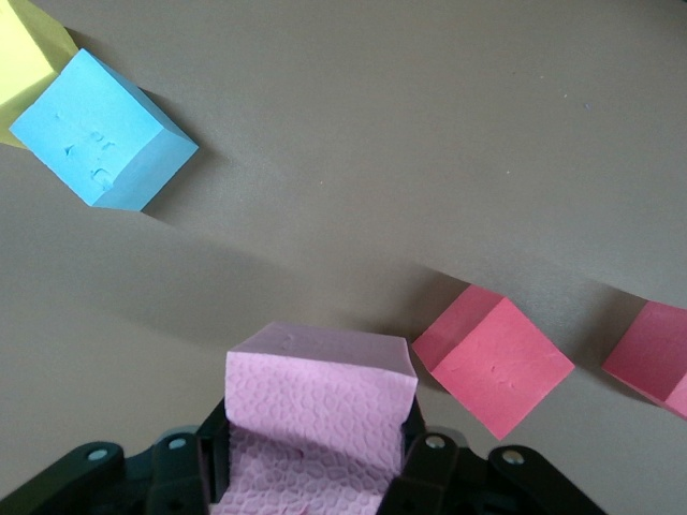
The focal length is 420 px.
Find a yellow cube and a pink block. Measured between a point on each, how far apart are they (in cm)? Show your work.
Yellow cube: pixel (37, 47), depth ≈ 22.0 cm
Pink block: pixel (487, 354), depth ≈ 23.6 cm
Gap across the image ≈ 29.6 cm
Depth gap = 23.6 - 22.0 = 1.6 cm
Distance = √(gap across the image² + depth gap²) = √(29.6² + 1.6²) = 29.6 cm
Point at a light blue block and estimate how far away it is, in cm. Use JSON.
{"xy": [93, 128], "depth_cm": 22.4}
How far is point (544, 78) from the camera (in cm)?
28.2
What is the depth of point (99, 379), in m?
0.30
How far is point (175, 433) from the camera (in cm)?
10.6
